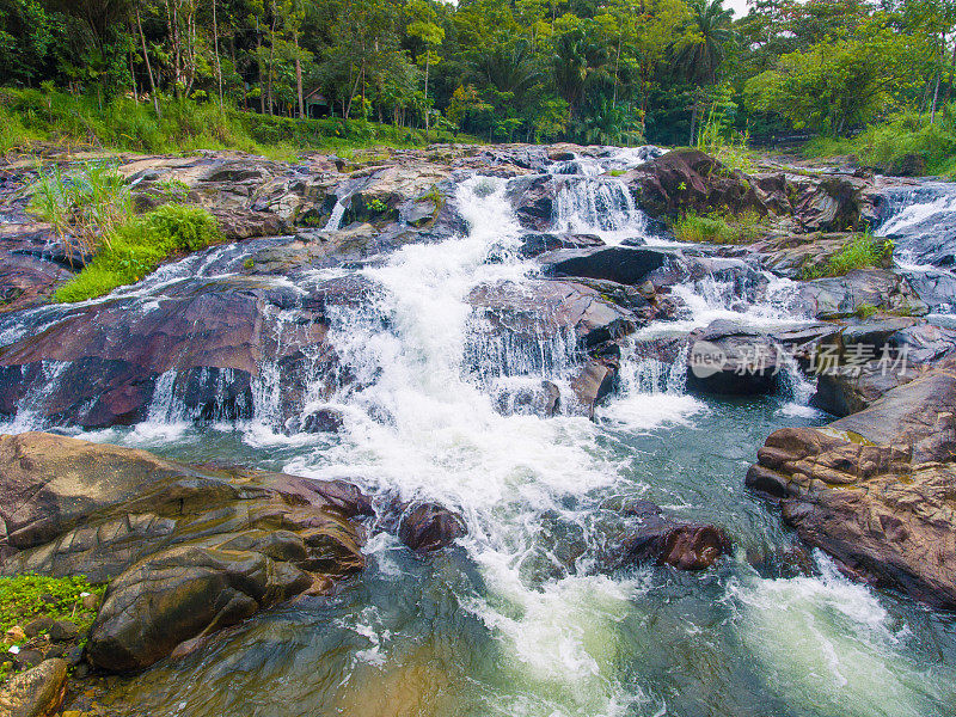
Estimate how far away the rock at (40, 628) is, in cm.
310.4
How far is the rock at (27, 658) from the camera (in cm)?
288.5
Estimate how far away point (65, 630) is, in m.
3.117
